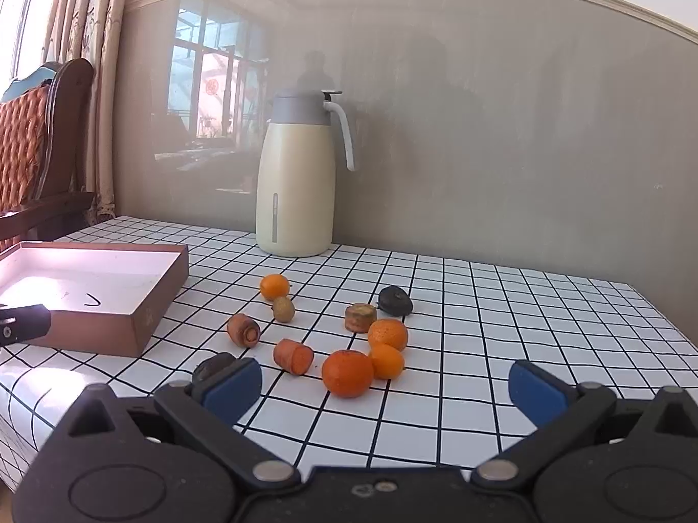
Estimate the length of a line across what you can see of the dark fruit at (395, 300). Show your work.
True span ≈ 4.1 cm
Opposite edges: (378, 300), (411, 300)
Span in the image = 411 − 378 = 33 px
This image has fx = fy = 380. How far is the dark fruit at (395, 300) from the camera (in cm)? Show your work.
Distance from the camera = focal length × true span ÷ span in the image = 380 × 4.1 ÷ 33 = 47.2 cm
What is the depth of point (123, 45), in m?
0.663
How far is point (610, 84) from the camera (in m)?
0.571
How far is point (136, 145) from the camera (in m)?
0.744
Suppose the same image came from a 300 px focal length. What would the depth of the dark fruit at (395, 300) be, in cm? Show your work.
Distance from the camera = focal length × true span ÷ span in the image = 300 × 4.1 ÷ 33 = 37.3 cm
